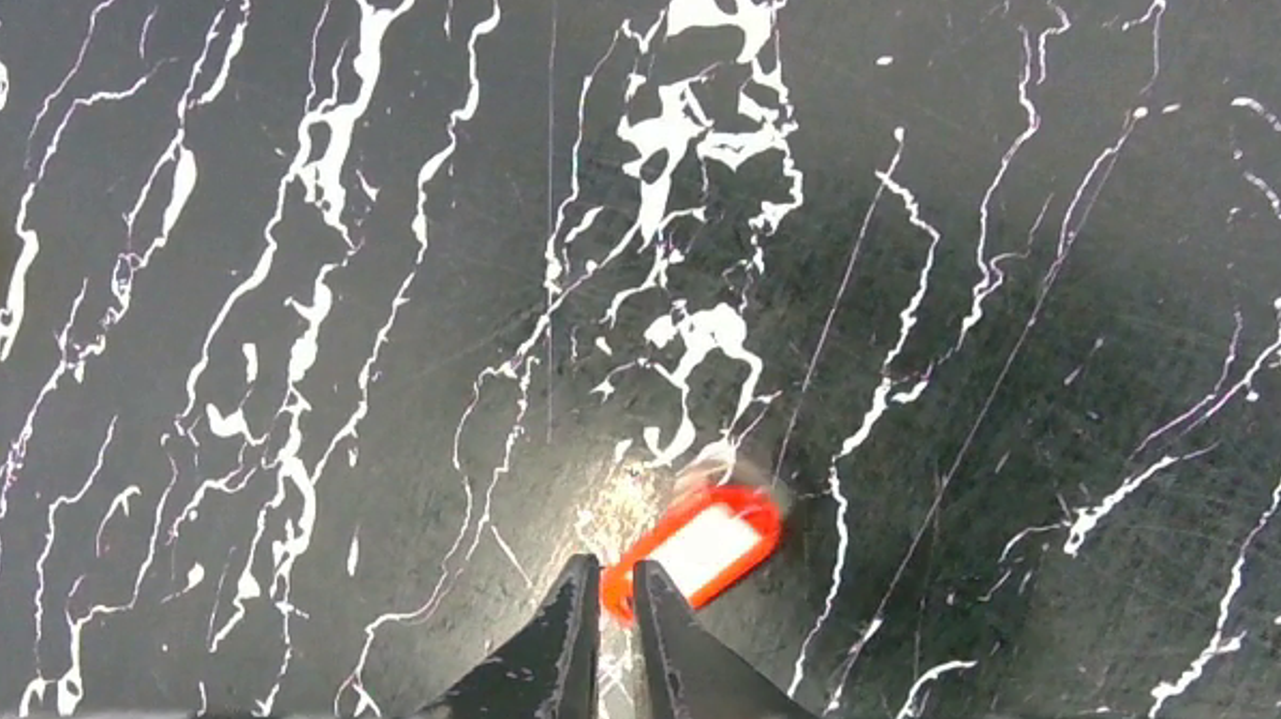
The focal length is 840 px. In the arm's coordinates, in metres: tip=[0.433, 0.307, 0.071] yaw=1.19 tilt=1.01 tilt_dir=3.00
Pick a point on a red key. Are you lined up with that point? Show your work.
Red key: at (696, 552)
Spot straight below the gripper: (614, 577)
Error right in the image ≈ 0.000 m
Error up in the image ≈ 0.004 m
Image right, in the arm's axes = (cos(yaw), sin(yaw)) = (cos(1.19), sin(1.19)) = (0.372, 0.928)
Image up, in the arm's axes = (-sin(yaw), cos(yaw)) = (-0.928, 0.372)
Move = error right × image right + error up × image up = 0.000 × (0.372, 0.928) + 0.004 × (-0.928, 0.372) = (-0.004, 0.001) m
Goal = tip + move = (0.433, 0.307) + (-0.004, 0.001) = (0.429, 0.308) m
Length of the move = √((-0.004)² + 0.001²) = 0.004 m
Lined up (within 0.02 m)? 0.004 < 0.02, so yes
